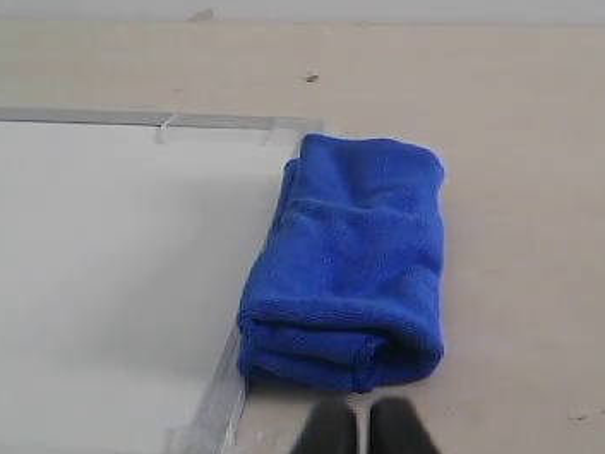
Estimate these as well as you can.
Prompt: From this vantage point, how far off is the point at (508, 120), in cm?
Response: The point at (508, 120) appears at a camera distance of 52.8 centimeters.

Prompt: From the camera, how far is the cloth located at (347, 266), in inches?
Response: Along the camera's viewing axis, the cloth located at (347, 266) is 14.9 inches out.

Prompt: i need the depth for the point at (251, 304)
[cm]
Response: The distance between the lens and the point at (251, 304) is 34.4 centimeters.

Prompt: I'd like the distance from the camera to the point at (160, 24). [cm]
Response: The distance from the camera to the point at (160, 24) is 69.3 centimeters.

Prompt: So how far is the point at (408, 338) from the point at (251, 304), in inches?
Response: The 3D distance between the point at (408, 338) and the point at (251, 304) comes to 2.6 inches.

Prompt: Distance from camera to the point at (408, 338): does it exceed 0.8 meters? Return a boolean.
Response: False

